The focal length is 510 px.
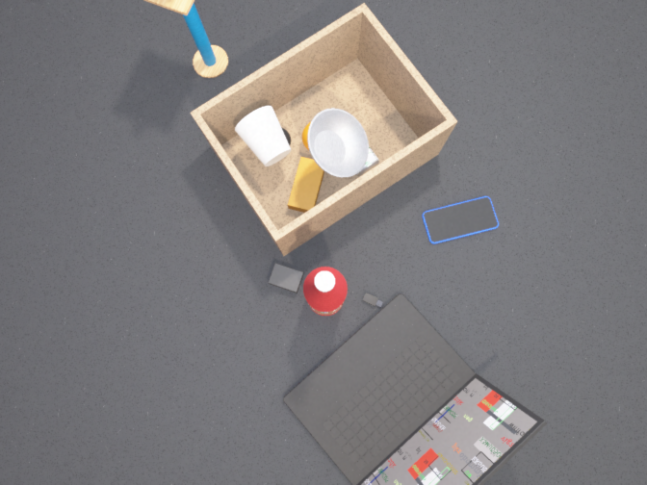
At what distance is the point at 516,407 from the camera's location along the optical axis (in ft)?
2.916

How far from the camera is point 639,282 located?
3.491ft

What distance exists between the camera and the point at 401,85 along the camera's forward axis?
1.040m

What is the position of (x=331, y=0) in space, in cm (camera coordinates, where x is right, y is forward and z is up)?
(1.8, 119.2, 56.4)

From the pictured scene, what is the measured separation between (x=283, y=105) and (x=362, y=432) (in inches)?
27.97

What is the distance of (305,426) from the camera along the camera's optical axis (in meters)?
1.004

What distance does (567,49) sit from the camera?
116.2cm

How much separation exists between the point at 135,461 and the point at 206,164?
632 millimetres

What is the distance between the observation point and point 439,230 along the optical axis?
1.079 metres

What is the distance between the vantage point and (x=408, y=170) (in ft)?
3.544

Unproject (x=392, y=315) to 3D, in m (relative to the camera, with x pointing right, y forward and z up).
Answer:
(0.139, 1.044, -0.147)

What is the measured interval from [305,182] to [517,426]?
599mm

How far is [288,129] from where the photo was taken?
1.130 m

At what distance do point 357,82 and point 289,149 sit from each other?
0.851 feet

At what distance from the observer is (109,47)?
1.176 m

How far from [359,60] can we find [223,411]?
81.3cm

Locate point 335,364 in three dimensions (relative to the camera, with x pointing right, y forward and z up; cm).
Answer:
(2.4, 102.6, -24.4)

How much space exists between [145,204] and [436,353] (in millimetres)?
689
